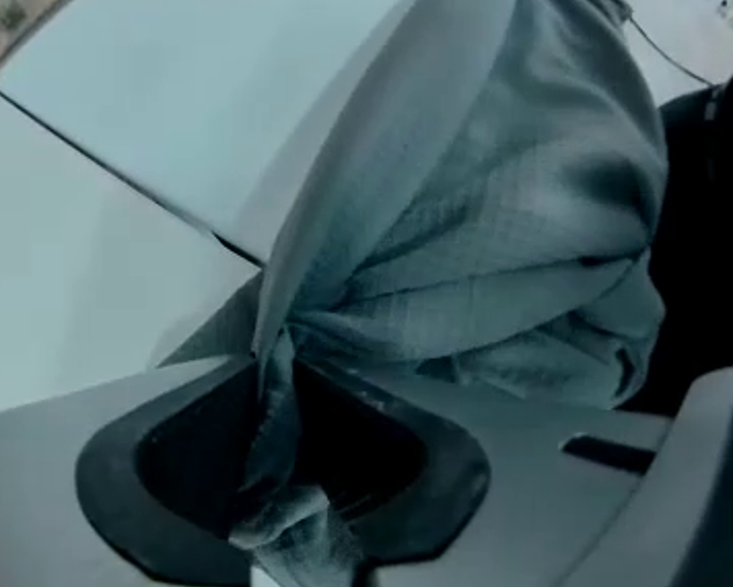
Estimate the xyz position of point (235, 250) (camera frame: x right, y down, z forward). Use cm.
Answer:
(-6.6, -2.0, 14.7)

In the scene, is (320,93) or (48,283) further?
(320,93)

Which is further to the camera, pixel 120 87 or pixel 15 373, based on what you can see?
pixel 120 87

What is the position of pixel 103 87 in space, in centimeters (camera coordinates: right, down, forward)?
(-19.2, -14.8, 14.0)

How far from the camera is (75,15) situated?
0.447 feet

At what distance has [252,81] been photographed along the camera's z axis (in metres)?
0.158

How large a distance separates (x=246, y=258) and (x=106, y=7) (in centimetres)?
32.2

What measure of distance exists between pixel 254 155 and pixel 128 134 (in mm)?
91

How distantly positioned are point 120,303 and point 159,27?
23.3 centimetres

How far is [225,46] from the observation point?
0.158 m

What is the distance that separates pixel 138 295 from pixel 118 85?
0.554ft

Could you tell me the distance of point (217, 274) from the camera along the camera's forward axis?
0.140 m

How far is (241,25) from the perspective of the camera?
6.44 inches

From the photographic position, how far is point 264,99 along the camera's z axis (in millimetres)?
158

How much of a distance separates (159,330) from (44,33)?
14.01 inches

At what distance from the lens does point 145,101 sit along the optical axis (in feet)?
0.471

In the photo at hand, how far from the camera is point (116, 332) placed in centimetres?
12.4

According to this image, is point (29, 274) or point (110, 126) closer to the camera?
point (29, 274)

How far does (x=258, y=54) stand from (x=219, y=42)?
0.038 m

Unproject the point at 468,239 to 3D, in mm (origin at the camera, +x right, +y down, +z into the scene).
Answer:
(49, -24, 152)

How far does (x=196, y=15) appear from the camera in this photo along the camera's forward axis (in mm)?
159
